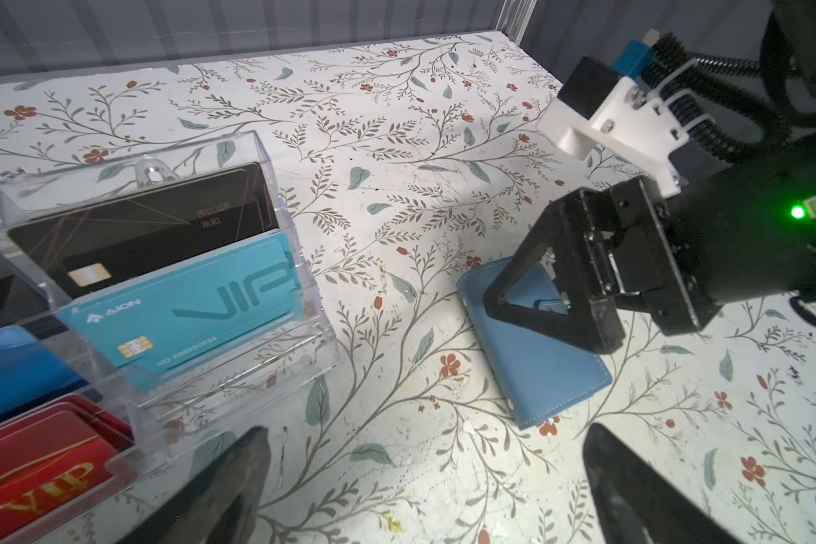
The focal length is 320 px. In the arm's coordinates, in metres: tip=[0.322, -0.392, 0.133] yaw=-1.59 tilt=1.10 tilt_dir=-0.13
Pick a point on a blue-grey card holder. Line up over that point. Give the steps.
Blue-grey card holder: pixel (548, 374)
Spot straight below the gripper: (380, 476)
Offset right in the image: about 0.102 m
Offset up in the image: about 0.051 m
Image right, in the arm's axes = (cos(yaw), sin(yaw)) = (cos(-1.59), sin(-1.59)) = (-0.019, -1.000)
Image up, in the arm's axes = (-sin(yaw), cos(yaw)) = (1.000, -0.019)
Move = offset right * image right + offset up * image up = 0.102 * (-0.019, -1.000) + 0.051 * (1.000, -0.019) = (0.049, -0.103) m
Target = tip + move = (0.322, -0.392) + (0.049, -0.103) = (0.371, -0.495) m
Length of the move = sqrt(0.049^2 + (-0.103)^2) = 0.114 m
Lined up before moving (within 0.02 m)? 0.114 >= 0.02, so no
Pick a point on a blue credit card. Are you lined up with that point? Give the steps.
Blue credit card: pixel (155, 323)
Spot straight below the gripper: (380, 476)
Offset right in the image: about -0.116 m
Offset up in the image: about 0.053 m
Image right, in the arm's axes = (cos(yaw), sin(yaw)) = (cos(-1.59), sin(-1.59)) = (-0.019, -1.000)
Image up, in the arm's axes = (-sin(yaw), cos(yaw)) = (1.000, -0.019)
Move = offset right * image right + offset up * image up = -0.116 * (-0.019, -1.000) + 0.053 * (1.000, -0.019) = (0.055, 0.115) m
Target = tip + move = (0.322, -0.392) + (0.055, 0.115) = (0.377, -0.277) m
Length of the move = sqrt(0.055^2 + 0.115^2) = 0.127 m
Lined up (within 0.02 m)? 0.127 >= 0.02, so no
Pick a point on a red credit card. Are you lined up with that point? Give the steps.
Red credit card: pixel (58, 472)
Spot straight below the gripper: (380, 476)
Offset right in the image: about -0.144 m
Offset up in the image: about -0.001 m
Image right, in the arm's axes = (cos(yaw), sin(yaw)) = (cos(-1.59), sin(-1.59)) = (-0.019, -1.000)
Image up, in the arm's axes = (-sin(yaw), cos(yaw)) = (1.000, -0.019)
Move = offset right * image right + offset up * image up = -0.144 * (-0.019, -1.000) + (-0.001) * (1.000, -0.019) = (0.002, 0.144) m
Target = tip + move = (0.322, -0.392) + (0.002, 0.144) = (0.324, -0.248) m
Length of the move = sqrt(0.002^2 + 0.144^2) = 0.144 m
Lined up (within 0.02 m)? 0.144 >= 0.02, so no
